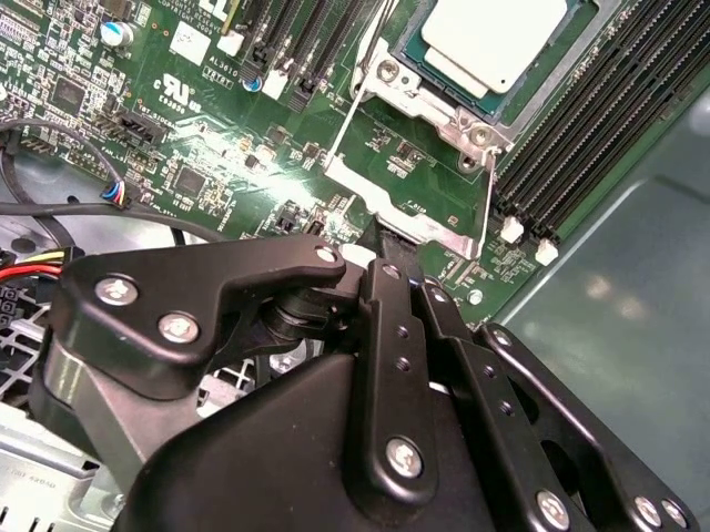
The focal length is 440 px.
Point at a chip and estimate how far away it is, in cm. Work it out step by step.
Location: (68, 99)
Opposite edges: (61, 109), (74, 83)
Size in pixels = √((74 - 61)² + (109 - 83)²) = 29 px
True size ≈ 1.3 cm
Distance = focal length · true size / size in pixels = 440 · 1.3 / 29 = 19.7 cm
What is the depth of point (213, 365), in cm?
9.6
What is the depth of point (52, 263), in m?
0.18
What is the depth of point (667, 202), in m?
0.17
